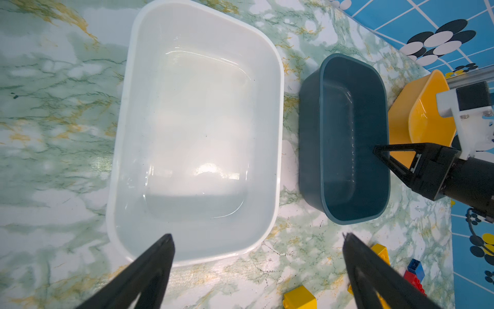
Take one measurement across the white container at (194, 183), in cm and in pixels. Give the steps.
True span: about 16.1 cm
Opposite edges: (118, 125), (280, 146)
Apparent span = sqrt((280 - 118)^2 + (146 - 125)^2) = 163 px
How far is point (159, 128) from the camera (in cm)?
21.2
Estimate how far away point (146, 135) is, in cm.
20.5
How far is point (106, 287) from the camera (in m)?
0.059
